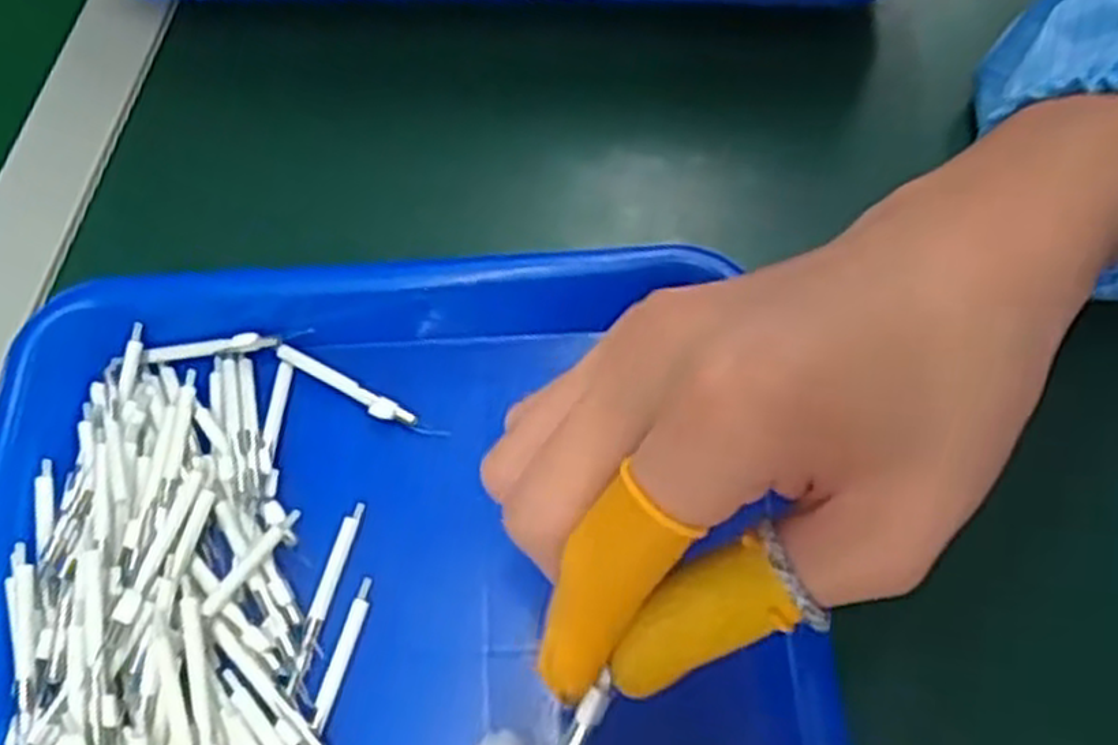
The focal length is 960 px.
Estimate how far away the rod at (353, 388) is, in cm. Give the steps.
Edges: (275, 351), (415, 427)
Actual size ~ 5.3 cm
Size in the image = sqrt((415 - 275)**2 + (427 - 351)**2) = 159 px
Depth = focal length * actual size / size in the image = 960 * 5.3 / 159 = 32.0 cm
